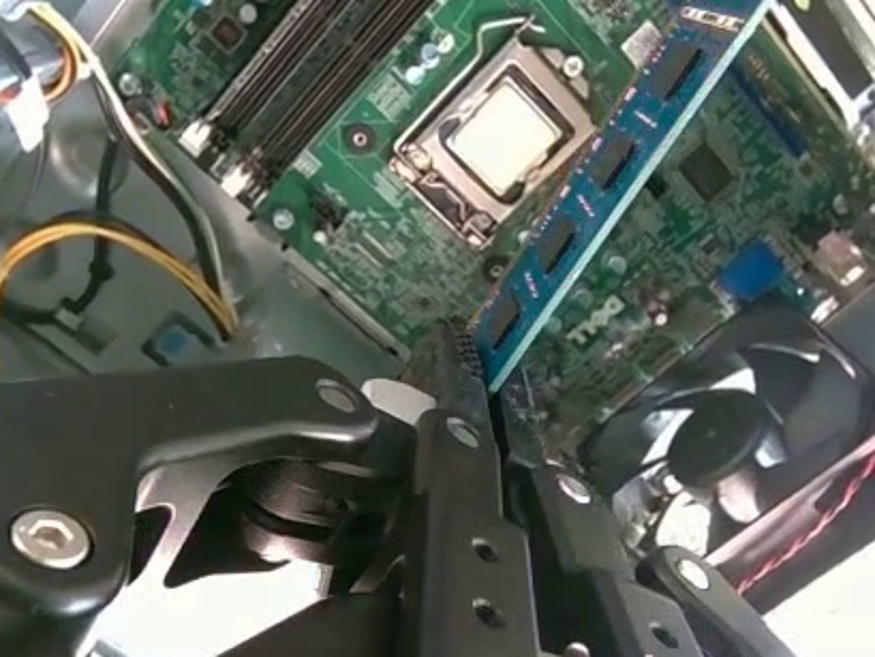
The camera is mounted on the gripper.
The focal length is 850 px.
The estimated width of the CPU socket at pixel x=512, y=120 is 7 cm.
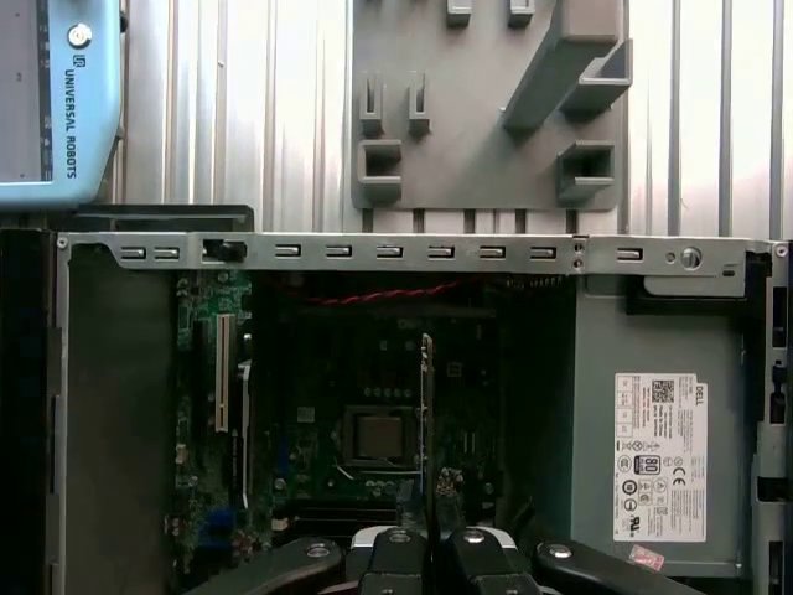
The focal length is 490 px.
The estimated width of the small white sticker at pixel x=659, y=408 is 4 cm.
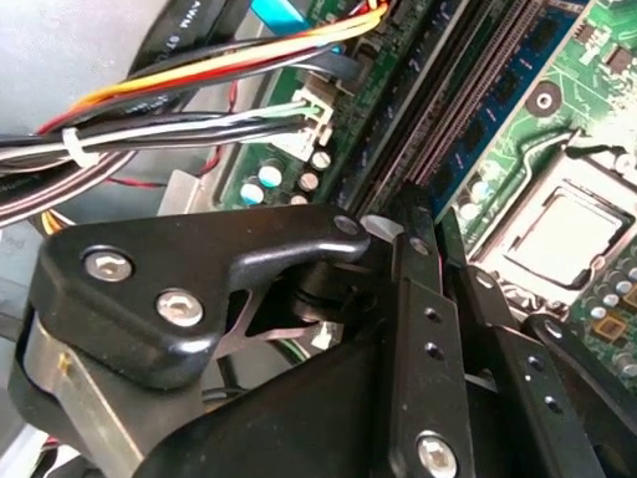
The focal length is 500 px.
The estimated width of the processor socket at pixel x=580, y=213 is 6 cm.
